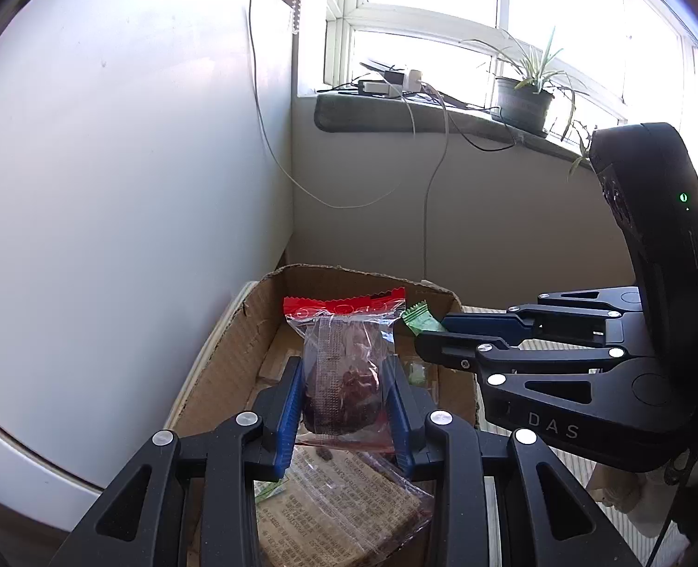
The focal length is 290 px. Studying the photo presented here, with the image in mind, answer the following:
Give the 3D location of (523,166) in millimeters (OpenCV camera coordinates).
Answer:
(381, -257, 502)

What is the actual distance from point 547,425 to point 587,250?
2.708ft

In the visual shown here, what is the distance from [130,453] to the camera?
0.15m

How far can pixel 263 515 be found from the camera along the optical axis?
4.08 inches

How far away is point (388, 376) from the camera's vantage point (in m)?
0.10

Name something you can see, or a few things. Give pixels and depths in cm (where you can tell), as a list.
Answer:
- cardboard box (238, 349): 20.1 cm
- clear red-topped packet (342, 373)

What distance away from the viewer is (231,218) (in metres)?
0.33

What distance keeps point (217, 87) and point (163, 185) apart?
13.4 centimetres

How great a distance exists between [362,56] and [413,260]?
100.2 cm

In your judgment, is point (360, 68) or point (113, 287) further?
point (360, 68)

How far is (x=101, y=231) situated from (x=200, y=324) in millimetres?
171

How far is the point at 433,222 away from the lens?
0.61 metres

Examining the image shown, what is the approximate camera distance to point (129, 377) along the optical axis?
0.538 feet

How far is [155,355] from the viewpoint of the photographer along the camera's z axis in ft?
0.66

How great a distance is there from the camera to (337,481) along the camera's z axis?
12.3 cm

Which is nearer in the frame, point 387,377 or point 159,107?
point 387,377

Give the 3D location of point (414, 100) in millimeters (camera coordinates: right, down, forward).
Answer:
(136, -378, 490)

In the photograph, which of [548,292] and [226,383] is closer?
[226,383]
